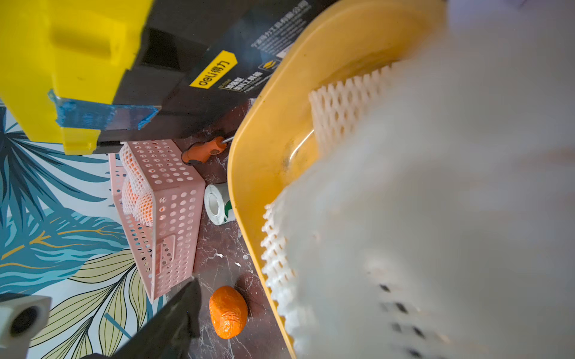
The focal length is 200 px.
For someone behind the camera facing the same way, is the pink perforated basket near (162, 244) on their right-hand side? Return JSON. Answer: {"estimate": "no"}
If a grasp were aimed at the exact centre of this view, on which side of the pink perforated basket near (162, 244) would the gripper close, right or left? Return JSON. Answer: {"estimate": "right"}
